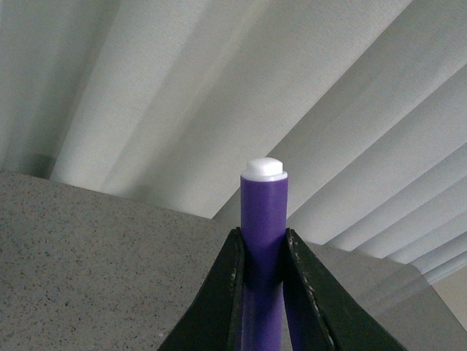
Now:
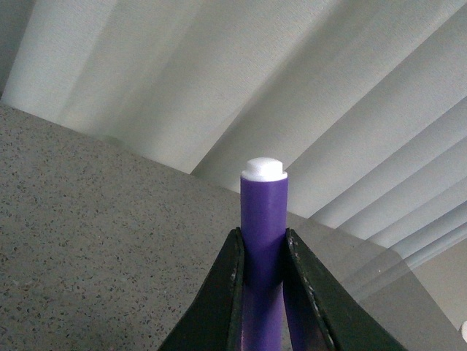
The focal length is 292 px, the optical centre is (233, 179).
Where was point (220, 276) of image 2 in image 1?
on the gripper
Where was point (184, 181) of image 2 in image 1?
[207, 228]
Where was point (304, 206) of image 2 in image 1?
[319, 235]
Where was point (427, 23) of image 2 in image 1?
[427, 88]
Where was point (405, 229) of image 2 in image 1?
[423, 246]
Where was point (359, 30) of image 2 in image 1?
[364, 91]
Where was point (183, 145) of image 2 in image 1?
[205, 198]
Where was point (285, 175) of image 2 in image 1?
moved
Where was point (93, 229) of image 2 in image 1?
[134, 291]
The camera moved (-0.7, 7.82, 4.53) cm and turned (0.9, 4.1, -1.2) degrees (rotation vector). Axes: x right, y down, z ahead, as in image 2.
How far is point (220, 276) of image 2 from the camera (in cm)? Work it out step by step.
Same point in image 1: it moves with the camera, so can't triangulate
Depth by eye ≈ 7.4 cm
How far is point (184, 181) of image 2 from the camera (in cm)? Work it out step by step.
Same point in image 1: (207, 228)
Lens distortion: small
With the camera's turn undone = (207, 228) rotated by (-0.9, -4.1, 1.2) degrees = (185, 232)
Shift in y = 232 − 181 = 51 px
Pixels from centre = 232 − 179 = 53 px
Depth = (focal length × move down − pixels from centre × move ahead) / shift = (292 × 7.82 − 53 × 4.53) / 51 = (2283.44 − 240.09) / 51 = 2043.35 / 51 = 40.1 cm
